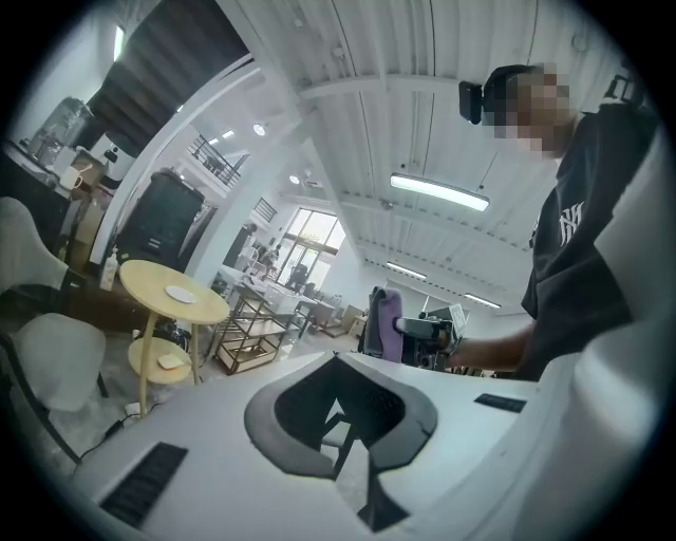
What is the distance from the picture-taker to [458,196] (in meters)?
1.277

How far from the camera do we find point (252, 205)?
126.5cm

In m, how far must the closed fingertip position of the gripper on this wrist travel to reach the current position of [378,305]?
0.154

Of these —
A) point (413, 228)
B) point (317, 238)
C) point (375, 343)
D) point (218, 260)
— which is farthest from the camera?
point (317, 238)

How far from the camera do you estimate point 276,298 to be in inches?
52.23

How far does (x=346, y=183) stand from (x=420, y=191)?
1.230 metres

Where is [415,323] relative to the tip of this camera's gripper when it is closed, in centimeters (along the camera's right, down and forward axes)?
(12.7, 3.7, 14.5)

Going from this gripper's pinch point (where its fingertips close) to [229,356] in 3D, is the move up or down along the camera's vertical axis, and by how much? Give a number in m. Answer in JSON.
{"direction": "down", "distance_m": 0.647}

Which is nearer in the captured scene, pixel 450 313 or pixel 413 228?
pixel 450 313

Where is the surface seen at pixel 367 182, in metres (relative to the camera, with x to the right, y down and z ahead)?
(0.415, -1.309, 2.118)

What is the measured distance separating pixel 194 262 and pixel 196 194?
56.5 cm

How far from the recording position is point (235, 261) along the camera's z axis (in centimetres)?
159.2

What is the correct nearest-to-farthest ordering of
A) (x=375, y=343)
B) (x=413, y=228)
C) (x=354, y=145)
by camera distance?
(x=375, y=343) < (x=354, y=145) < (x=413, y=228)

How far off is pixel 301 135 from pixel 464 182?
5.978 feet

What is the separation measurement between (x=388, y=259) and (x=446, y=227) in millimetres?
1663

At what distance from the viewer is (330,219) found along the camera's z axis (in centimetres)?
361.1

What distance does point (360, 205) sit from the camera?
2439 millimetres

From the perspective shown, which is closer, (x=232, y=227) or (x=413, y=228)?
(x=232, y=227)

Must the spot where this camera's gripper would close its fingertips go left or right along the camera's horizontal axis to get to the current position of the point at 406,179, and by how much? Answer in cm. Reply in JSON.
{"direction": "right", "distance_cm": 69.6}

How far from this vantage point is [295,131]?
1.260 metres

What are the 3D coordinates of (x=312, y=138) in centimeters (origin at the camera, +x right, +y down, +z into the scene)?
(-29.7, -150.4, 147.5)

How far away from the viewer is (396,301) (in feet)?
0.863

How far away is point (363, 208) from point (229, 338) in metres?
2.469

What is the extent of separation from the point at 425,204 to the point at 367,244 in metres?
1.777

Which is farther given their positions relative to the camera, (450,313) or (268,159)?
(268,159)

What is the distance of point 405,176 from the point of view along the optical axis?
1457 mm

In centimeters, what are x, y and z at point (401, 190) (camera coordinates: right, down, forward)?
(87.4, -112.4, 197.2)
